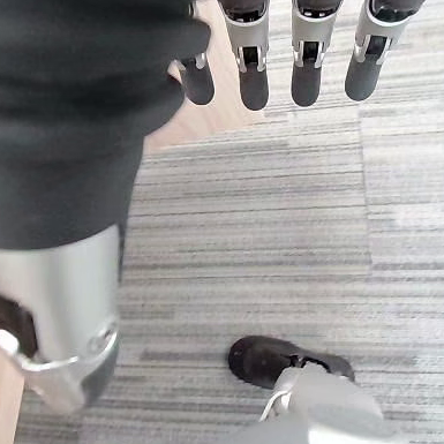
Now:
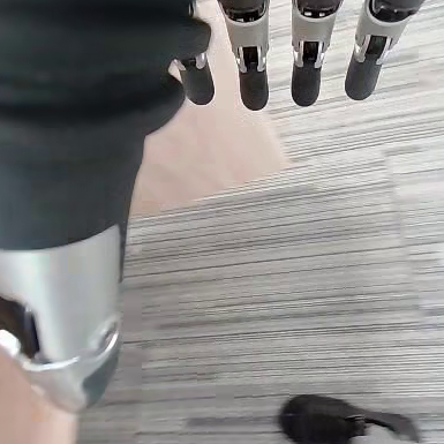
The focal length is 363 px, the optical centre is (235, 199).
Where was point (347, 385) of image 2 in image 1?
[293, 328]
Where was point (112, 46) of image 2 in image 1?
on the gripper
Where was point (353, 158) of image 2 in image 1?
[329, 117]
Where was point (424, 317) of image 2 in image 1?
[373, 271]
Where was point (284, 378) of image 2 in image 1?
[236, 320]
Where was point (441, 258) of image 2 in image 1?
[397, 219]
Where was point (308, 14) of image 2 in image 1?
on the gripper
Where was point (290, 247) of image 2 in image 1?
[256, 198]
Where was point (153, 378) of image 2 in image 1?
hidden
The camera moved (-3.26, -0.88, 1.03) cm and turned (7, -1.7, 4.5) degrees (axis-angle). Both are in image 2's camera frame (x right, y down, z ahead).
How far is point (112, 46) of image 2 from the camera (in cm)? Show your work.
Same point in image 1: it moves with the camera, so can't triangulate
Depth by eye ≈ 5.0 cm
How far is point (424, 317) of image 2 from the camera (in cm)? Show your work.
Same point in image 1: (373, 271)
Lens distortion: small
With the camera's turn undone = (373, 271) rotated by (-7, 1.7, -4.5) degrees = (397, 307)
Shift in x = 397 − 424 = -27 px
Pixels from centre = 397 − 235 = 162 px
Depth = (focal length × move right − pixels from centre × move ahead) ÷ shift = (363 × (-3.26) − 162 × 1.03) ÷ (-27) = (-1183.38 − 166.86) ÷ (-27) = -1350.24 ÷ (-27) = 50.0 cm
